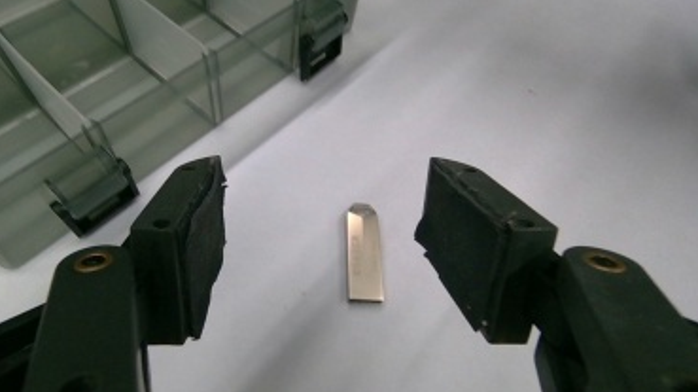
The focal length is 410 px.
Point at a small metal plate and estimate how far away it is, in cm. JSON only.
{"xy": [364, 249], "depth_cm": 15.4}
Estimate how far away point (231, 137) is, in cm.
18.2
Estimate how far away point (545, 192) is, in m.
0.18
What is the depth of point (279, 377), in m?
0.13
